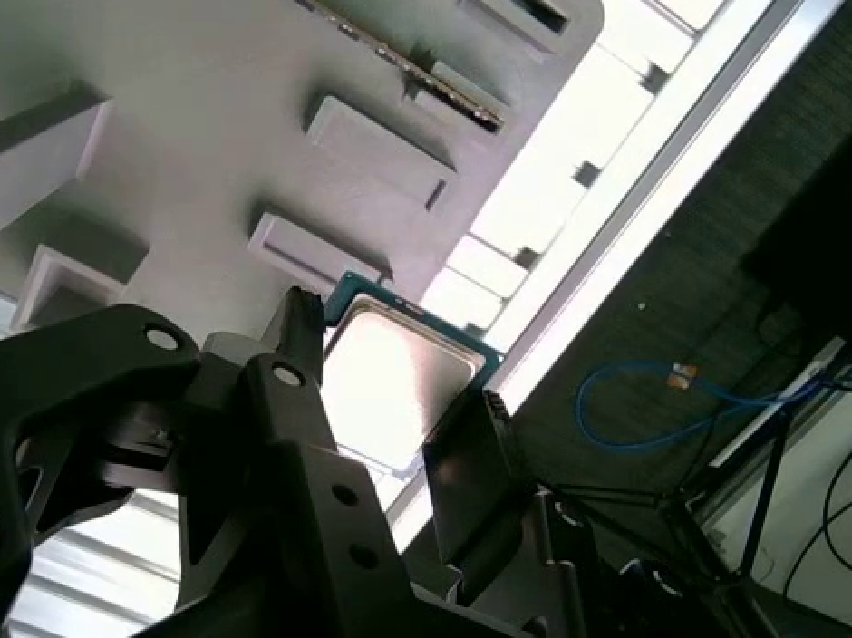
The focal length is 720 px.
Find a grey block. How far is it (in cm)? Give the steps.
Position in the image: (343, 129)
Edges: (316, 115), (442, 190)
Apparent size = sqrt((442 - 316)**2 + (190 - 115)**2) = 147 px
Real size ~ 5.4 cm
Depth = focal length * real size / apparent size = 720 * 5.4 / 147 = 26.4 cm
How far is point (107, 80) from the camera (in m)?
0.26
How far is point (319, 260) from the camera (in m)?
0.29
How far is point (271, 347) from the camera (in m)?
0.13
